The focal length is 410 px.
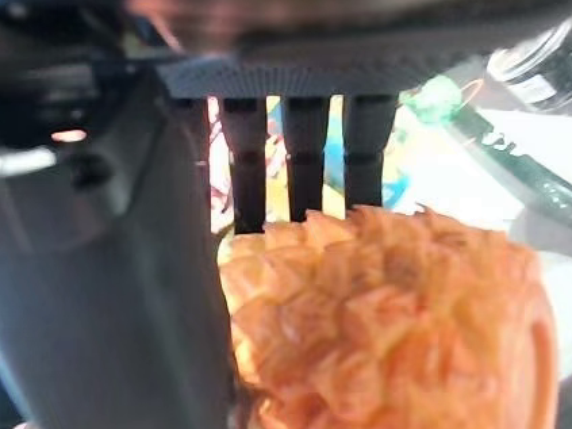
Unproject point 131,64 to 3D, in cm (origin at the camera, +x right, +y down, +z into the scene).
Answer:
(-2.1, -2.1, 5.5)

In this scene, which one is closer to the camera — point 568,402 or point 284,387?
point 284,387

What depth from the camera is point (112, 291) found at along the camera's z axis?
5.9cm

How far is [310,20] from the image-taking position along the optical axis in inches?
2.05

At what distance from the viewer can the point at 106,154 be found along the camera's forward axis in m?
0.051

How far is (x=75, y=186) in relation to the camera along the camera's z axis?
0.050m

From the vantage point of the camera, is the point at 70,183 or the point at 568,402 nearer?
the point at 70,183

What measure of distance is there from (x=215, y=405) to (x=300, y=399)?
2.0 cm

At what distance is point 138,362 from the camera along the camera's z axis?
0.066m

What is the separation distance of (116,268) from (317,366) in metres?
0.052

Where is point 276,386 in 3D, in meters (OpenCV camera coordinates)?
(-0.002, 0.039, 0.092)

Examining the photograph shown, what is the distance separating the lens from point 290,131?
13.4 centimetres

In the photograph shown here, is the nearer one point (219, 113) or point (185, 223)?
point (185, 223)

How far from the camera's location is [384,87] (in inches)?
2.83

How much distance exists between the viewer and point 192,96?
0.078 metres

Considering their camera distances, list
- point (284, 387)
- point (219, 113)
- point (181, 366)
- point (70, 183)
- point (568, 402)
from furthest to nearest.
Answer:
point (568, 402) → point (219, 113) → point (284, 387) → point (181, 366) → point (70, 183)

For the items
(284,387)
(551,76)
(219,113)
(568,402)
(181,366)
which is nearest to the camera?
(181,366)

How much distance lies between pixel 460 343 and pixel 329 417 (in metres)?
0.033

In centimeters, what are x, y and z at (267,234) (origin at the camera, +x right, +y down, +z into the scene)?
(-0.6, 0.6, 11.4)

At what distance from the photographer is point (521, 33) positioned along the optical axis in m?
0.057

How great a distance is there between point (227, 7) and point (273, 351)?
2.85 inches
